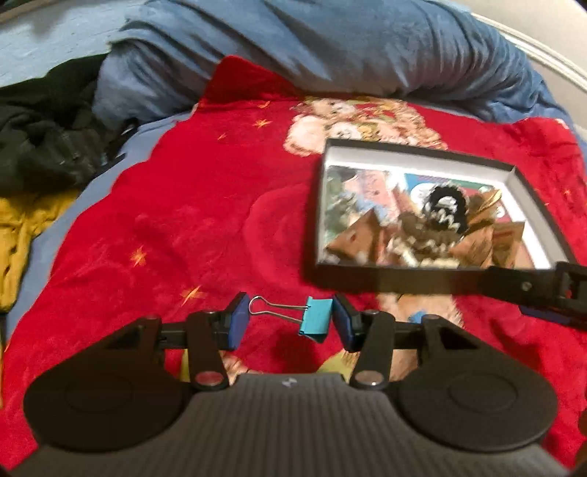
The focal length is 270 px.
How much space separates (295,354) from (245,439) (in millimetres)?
159

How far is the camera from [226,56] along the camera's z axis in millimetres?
433

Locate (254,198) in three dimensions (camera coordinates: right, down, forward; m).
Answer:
(-0.042, -0.041, 0.315)

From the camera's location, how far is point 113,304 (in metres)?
0.205

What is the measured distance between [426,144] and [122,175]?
1.616 ft

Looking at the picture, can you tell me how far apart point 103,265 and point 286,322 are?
0.192 meters

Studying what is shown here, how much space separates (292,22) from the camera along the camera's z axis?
441mm

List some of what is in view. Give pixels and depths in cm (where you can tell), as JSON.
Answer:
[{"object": "binder clip", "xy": [315, 318]}, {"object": "soft blue cloth duvet", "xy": [330, 44], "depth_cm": 46.1}, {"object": "plush red blanket", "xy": [183, 205], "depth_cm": 29.7}]

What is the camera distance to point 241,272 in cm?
23.9

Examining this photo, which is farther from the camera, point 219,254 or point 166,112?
point 166,112

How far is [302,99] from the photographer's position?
1.845ft

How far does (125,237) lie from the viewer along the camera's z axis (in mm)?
268

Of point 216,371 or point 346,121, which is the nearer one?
point 216,371

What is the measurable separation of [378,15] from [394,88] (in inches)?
7.43

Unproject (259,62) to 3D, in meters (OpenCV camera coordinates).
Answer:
(-0.064, -0.352, 0.484)

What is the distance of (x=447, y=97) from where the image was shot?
0.593 meters

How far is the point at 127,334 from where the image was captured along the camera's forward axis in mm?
78
